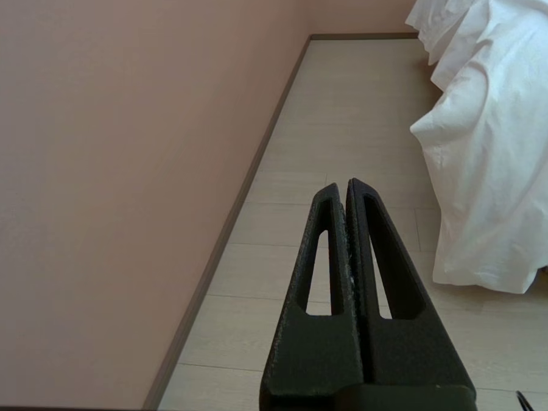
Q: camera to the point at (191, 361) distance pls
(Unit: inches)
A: Around 34.5 in.
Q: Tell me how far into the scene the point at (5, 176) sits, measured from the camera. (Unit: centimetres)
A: I'd say 47.0 cm.
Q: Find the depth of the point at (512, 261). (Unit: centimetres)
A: I'd estimate 73.6 cm.
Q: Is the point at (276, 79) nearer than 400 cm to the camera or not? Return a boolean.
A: true
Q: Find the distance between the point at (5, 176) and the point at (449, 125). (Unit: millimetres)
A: 706 mm
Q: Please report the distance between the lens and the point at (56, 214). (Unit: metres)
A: It's 0.546 m away.
